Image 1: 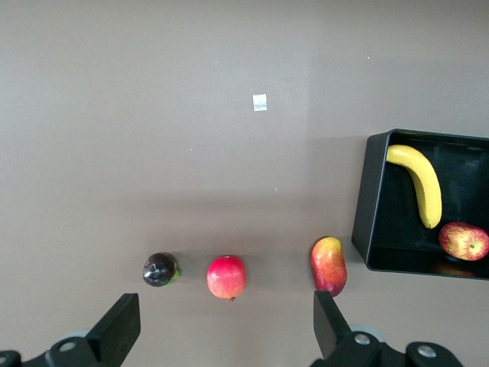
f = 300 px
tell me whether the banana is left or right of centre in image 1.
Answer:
right
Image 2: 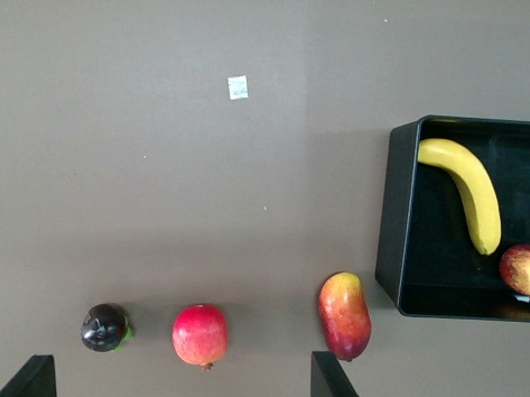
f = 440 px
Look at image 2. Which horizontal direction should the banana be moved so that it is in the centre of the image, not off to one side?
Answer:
left
